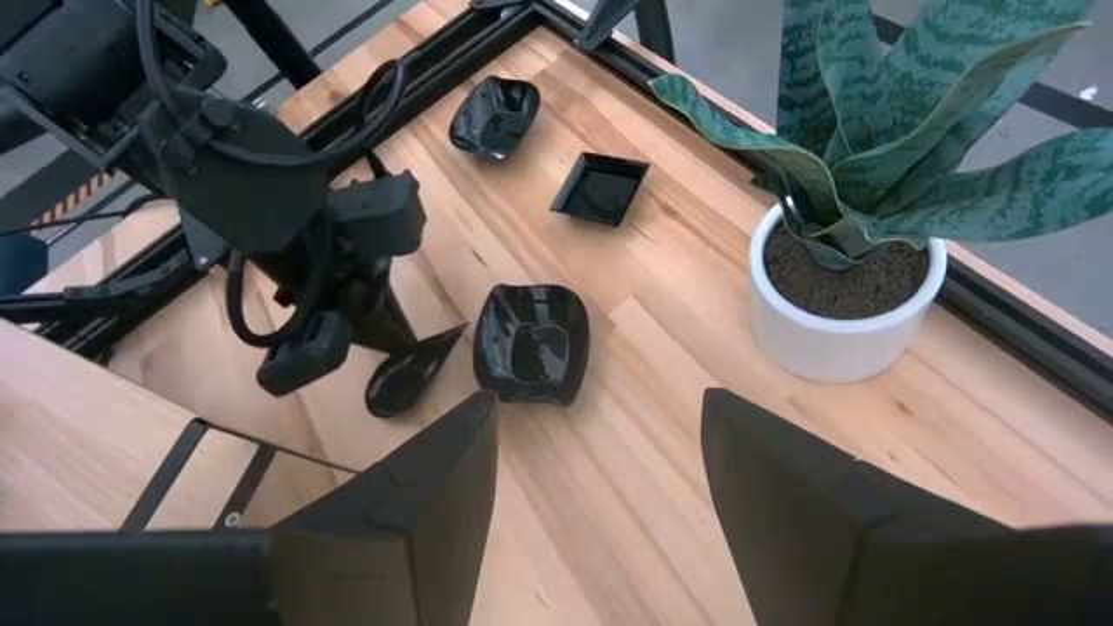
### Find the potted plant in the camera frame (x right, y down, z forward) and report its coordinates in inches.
(5.6, -3.4, 9.3)

